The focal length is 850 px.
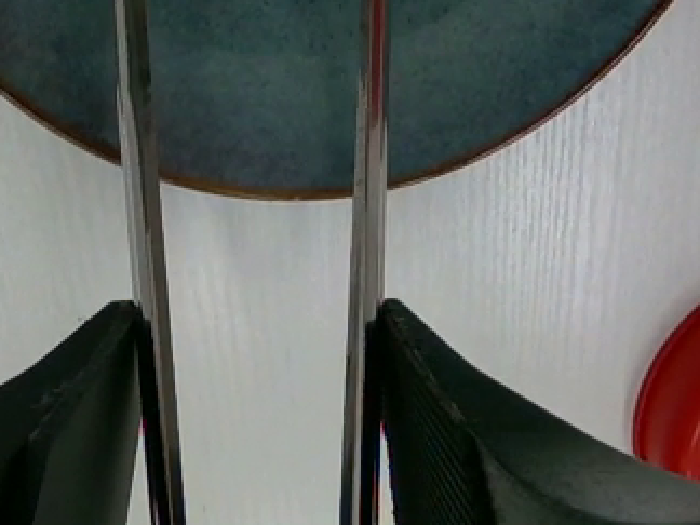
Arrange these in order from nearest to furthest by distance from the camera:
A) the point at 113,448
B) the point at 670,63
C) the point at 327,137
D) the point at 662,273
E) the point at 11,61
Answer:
the point at 113,448 → the point at 11,61 → the point at 327,137 → the point at 670,63 → the point at 662,273

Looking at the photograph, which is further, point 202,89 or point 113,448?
point 202,89

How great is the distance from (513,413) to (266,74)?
138 millimetres

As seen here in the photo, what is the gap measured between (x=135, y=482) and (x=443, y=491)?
193 millimetres

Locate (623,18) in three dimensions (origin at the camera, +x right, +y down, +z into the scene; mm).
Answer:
(65, -59, 208)

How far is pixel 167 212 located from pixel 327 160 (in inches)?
2.06

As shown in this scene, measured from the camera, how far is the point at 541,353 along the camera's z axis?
0.270m

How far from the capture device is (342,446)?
0.275 metres

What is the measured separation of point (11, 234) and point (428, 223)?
0.396 ft

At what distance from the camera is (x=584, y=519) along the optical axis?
5.9 centimetres

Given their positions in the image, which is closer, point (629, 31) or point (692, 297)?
point (629, 31)

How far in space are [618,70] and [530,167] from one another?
0.035 metres

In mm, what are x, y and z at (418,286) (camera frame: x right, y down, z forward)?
(20, 7, 256)

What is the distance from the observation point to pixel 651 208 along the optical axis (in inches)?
10.07

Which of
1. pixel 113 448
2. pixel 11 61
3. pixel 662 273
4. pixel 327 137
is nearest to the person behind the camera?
pixel 113 448

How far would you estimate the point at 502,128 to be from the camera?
0.701 feet

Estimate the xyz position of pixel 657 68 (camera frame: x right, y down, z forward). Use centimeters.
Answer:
(8.4, -5.4, 24.0)

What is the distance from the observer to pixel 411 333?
0.130m

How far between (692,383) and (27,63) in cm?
20.7

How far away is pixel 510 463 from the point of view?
83 millimetres

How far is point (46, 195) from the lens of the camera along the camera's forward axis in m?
0.231

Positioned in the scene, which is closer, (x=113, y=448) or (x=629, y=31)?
(x=113, y=448)

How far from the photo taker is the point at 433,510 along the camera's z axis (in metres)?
0.107
